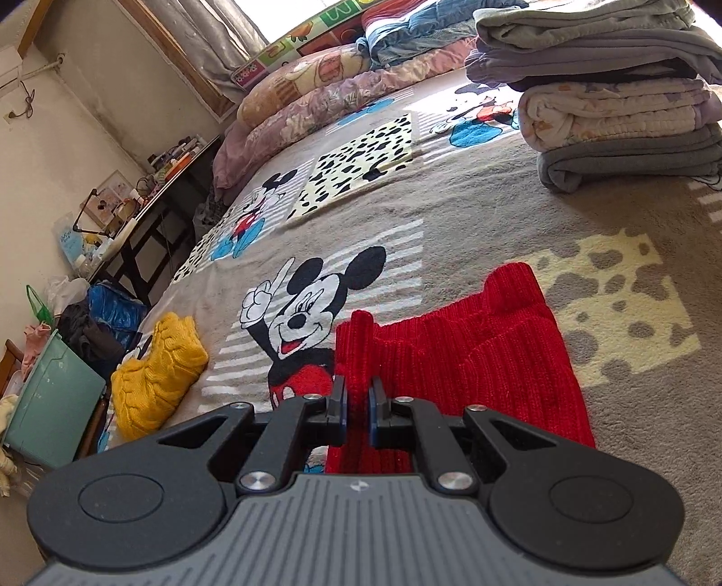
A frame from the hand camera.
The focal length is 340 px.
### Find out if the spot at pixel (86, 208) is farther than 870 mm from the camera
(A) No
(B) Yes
(B)

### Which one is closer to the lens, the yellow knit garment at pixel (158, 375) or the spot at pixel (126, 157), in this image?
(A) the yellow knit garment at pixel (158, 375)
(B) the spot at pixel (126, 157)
(A)

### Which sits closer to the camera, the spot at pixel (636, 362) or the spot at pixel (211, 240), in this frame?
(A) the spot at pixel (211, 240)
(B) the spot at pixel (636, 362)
(B)

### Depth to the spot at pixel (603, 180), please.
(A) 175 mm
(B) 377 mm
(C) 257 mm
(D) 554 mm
(C)

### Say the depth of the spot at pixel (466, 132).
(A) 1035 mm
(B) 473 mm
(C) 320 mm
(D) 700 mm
(B)

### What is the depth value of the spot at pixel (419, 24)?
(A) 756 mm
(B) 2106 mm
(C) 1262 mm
(A)

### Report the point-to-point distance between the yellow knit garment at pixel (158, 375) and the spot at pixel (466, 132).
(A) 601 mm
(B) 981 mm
(A)

